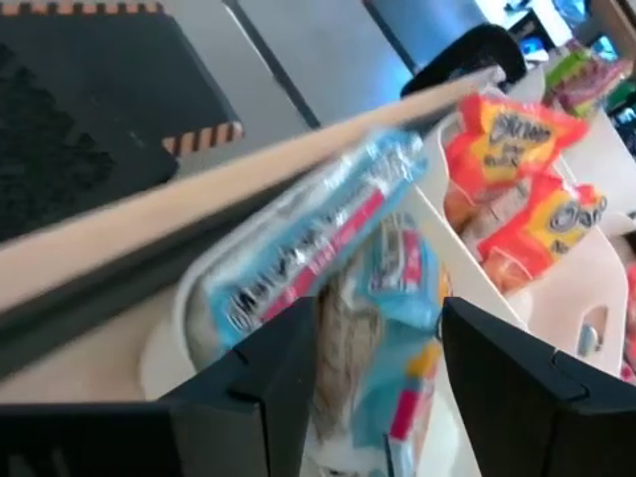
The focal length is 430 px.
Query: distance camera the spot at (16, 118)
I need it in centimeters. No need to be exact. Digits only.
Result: 46
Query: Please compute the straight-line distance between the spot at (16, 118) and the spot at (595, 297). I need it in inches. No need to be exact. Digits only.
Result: 23
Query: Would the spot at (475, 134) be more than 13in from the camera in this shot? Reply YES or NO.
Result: NO.
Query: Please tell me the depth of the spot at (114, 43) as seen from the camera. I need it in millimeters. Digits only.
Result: 1183
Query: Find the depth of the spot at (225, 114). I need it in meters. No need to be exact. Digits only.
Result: 1.31
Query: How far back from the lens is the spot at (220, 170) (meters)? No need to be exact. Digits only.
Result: 0.25
